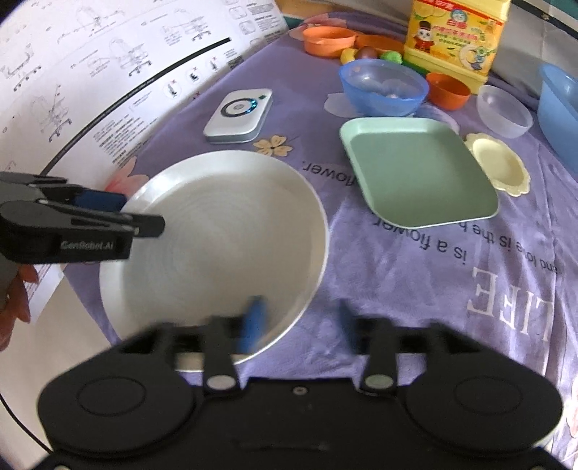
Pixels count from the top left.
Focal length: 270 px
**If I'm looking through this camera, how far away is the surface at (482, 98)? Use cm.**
25.6 cm

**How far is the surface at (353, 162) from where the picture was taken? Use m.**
0.222 m

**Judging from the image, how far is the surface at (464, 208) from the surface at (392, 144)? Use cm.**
9.9 cm

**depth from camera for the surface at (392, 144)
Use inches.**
10.1 in

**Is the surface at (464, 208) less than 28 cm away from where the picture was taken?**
yes

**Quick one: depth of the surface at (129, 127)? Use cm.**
30.1 cm

